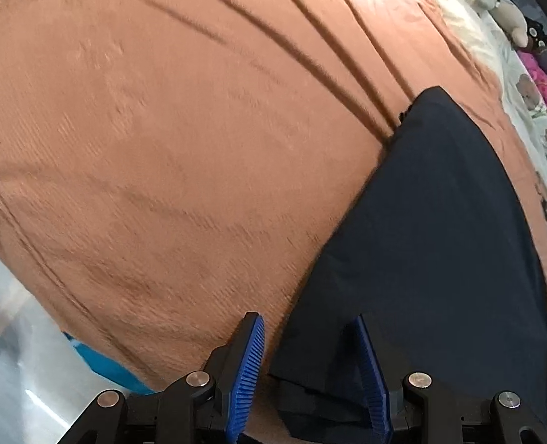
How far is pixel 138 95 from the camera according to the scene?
11.5cm

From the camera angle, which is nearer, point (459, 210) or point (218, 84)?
point (218, 84)

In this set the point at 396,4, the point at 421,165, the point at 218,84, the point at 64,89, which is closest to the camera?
the point at 64,89

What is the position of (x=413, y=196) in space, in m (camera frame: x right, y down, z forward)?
(0.089, -0.017, 0.181)

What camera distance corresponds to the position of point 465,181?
20.8 centimetres

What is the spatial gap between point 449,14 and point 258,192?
0.894 m

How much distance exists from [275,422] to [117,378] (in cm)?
6.6

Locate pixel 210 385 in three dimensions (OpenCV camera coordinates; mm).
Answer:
(-18, 43, 72)

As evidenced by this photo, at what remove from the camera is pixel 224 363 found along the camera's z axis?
0.082 meters

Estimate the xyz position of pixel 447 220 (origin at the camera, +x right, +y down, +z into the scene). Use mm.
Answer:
(119, -3, 187)

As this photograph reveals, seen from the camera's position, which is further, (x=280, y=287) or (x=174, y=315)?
(x=280, y=287)

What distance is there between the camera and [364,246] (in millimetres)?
152

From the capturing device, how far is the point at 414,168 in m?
0.190

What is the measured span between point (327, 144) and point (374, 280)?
0.082 m

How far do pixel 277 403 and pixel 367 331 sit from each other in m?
0.050

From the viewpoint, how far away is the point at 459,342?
0.530 ft

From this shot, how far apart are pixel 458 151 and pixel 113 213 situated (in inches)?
9.67

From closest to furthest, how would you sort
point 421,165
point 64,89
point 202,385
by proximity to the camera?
point 202,385 → point 64,89 → point 421,165

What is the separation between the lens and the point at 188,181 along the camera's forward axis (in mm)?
117

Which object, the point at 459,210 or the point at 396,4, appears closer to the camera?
the point at 459,210

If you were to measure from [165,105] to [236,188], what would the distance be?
50mm

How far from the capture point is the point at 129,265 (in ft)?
0.313

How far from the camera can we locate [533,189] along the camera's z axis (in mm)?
562
